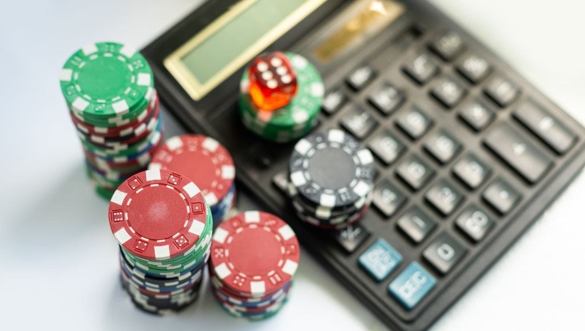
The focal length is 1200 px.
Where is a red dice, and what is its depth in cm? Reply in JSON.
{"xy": [272, 81], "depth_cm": 52.9}
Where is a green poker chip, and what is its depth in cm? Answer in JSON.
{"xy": [106, 81], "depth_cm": 50.0}
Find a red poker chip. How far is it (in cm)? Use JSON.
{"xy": [157, 214], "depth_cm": 46.6}
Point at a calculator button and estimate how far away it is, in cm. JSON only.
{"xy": [518, 152], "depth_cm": 54.5}
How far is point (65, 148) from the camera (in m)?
0.554
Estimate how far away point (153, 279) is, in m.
0.485
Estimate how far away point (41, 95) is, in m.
0.561
